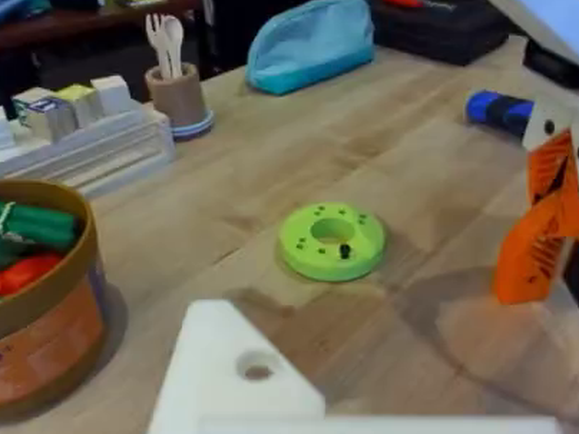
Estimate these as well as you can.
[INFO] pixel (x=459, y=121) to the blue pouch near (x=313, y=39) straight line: 9.3 inches
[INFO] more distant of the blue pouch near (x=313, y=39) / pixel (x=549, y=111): the blue pouch near (x=313, y=39)
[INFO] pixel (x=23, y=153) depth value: 19.4 inches
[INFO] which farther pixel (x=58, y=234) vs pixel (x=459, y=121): pixel (x=459, y=121)
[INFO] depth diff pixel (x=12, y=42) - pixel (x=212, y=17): -46.8 inches
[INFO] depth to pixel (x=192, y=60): 110.8 inches
